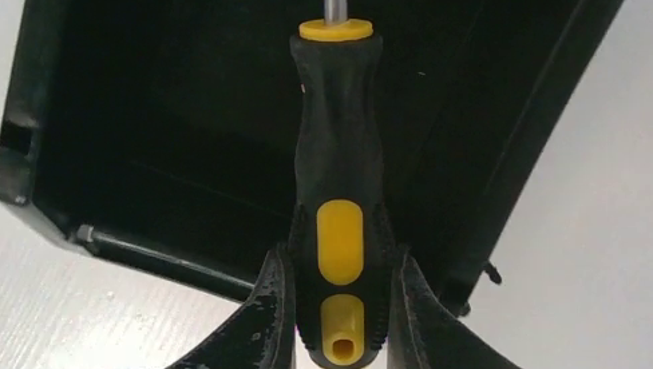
Query: At which pixel can you see the screwdriver, and how far away, in inches?
Result: column 339, row 182, 4.7 inches
Query: Locate the black open-top bin and estimate the distance from the camera (inches).
Result: column 39, row 142, 6.1 inches
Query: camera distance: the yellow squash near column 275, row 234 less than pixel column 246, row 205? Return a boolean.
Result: yellow squash not visible
